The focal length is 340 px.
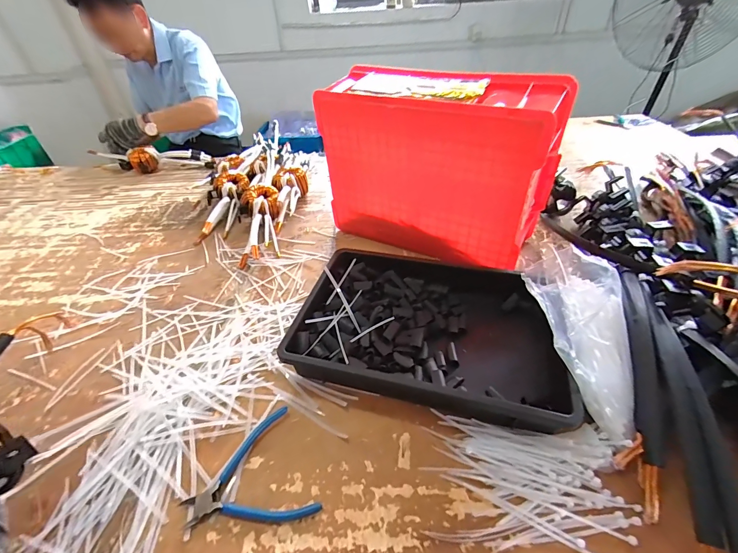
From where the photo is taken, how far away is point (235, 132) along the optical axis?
140.0cm

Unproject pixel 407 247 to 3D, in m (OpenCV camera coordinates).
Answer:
(0.080, -0.060, 0.701)

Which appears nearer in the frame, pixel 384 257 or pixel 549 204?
pixel 384 257

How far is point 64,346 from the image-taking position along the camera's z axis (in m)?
0.560

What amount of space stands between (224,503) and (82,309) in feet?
1.568

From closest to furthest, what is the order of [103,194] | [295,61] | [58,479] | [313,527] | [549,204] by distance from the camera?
[313,527] < [58,479] < [549,204] < [103,194] < [295,61]

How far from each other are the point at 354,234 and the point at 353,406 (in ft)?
1.307

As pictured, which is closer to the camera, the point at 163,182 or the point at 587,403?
the point at 587,403

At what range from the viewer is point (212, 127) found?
135.4cm

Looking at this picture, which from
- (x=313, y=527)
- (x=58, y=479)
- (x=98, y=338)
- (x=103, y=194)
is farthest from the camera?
(x=103, y=194)

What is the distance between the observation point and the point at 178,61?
46.03 inches

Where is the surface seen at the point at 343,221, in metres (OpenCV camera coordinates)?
(-0.056, -0.119, 0.742)

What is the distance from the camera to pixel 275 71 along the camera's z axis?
7.850ft

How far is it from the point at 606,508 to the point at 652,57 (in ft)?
7.424

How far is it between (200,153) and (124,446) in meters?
0.897

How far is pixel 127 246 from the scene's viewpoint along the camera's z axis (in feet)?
2.550

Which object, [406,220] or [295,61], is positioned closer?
[406,220]

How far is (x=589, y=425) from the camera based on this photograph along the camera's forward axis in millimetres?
408

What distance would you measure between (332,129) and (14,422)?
0.629 meters

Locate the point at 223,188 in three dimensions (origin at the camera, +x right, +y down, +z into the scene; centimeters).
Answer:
(-35.2, -21.3, 82.8)

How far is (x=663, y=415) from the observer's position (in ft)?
1.235

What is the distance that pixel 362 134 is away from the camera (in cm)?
58.6

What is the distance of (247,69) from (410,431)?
8.755ft
